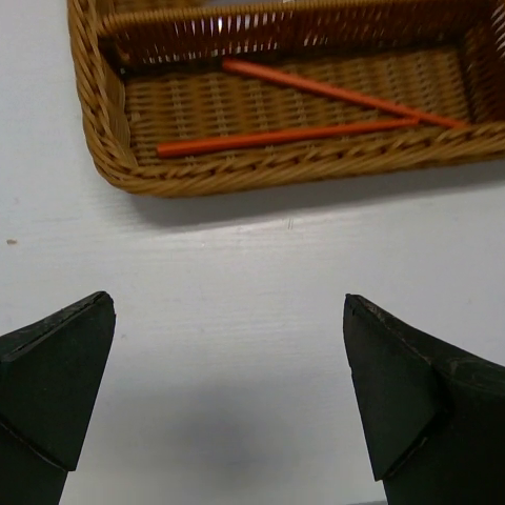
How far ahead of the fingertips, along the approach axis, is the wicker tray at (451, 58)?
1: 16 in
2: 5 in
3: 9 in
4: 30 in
3
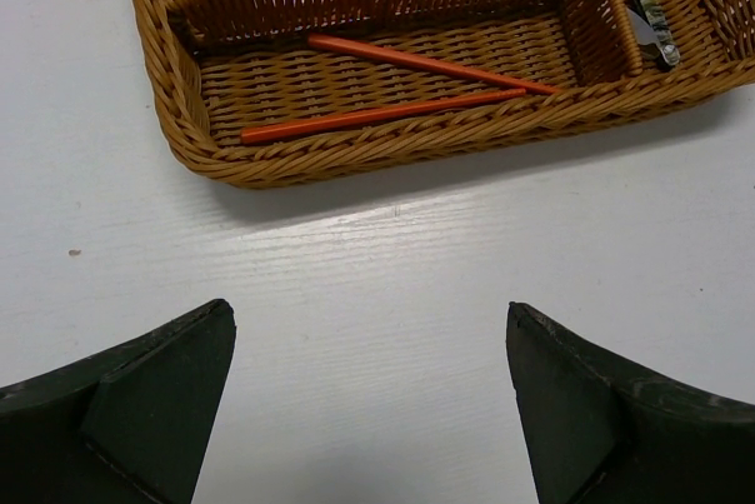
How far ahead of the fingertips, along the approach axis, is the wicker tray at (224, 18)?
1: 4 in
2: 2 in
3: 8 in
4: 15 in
3
